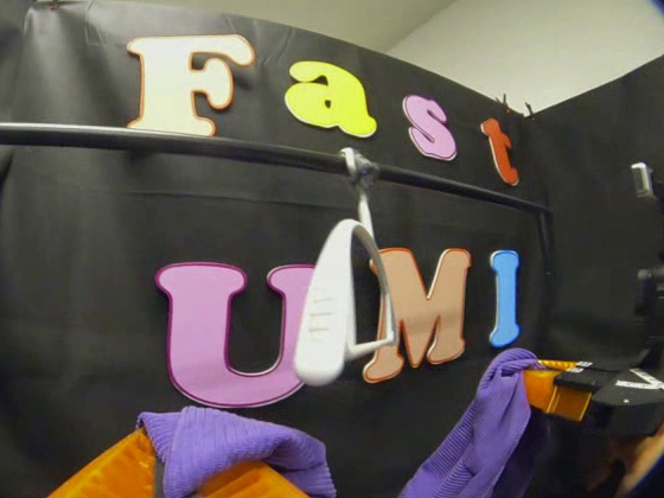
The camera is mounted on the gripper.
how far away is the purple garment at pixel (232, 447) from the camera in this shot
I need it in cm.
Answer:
10 centimeters, roughly.
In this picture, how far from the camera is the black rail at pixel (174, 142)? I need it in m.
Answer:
That's 0.24 meters.
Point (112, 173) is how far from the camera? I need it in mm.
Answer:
Roughly 555 millimeters from the viewpoint.
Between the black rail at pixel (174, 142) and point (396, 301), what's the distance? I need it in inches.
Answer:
Roughly 24 inches in a straight line.
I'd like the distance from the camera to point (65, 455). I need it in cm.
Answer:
Depth: 39 centimeters.
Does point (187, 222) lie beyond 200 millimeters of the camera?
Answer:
Yes
